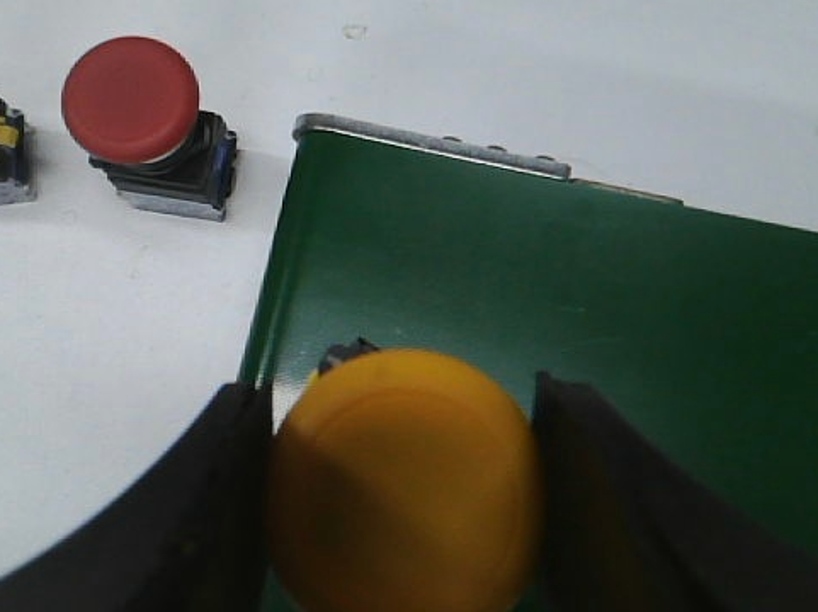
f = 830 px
Q: the red button located at (131, 89) how wide
Reply in plain English.
A: Approximately 37 mm.
Q: The red button located at (131, 89) is how far from the camera? Reply in plain English.
A: Its depth is about 234 mm.
